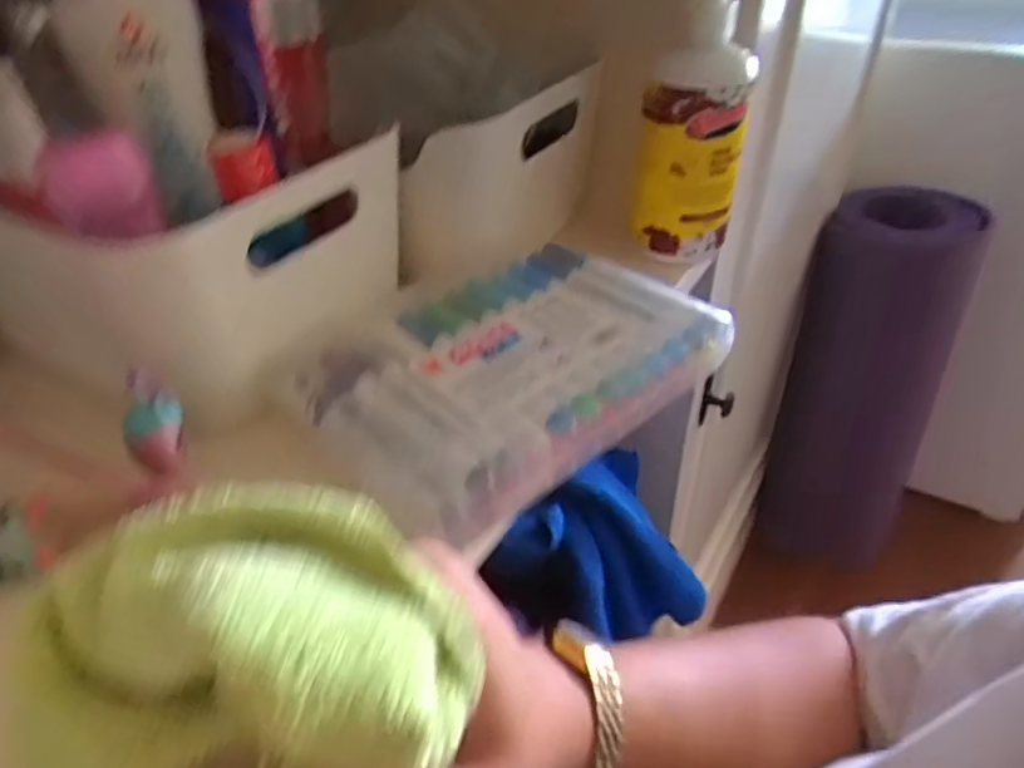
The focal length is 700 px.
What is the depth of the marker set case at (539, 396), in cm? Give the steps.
Opposite edges: (404, 531), (712, 306)
Actual size ≈ 18.0 cm
Size in the image = √((712 - 404)² + (531 - 306)²) = 381 px
Distance = focal length × actual size / size in the image = 700 × 18.0 / 381 = 33.1 cm
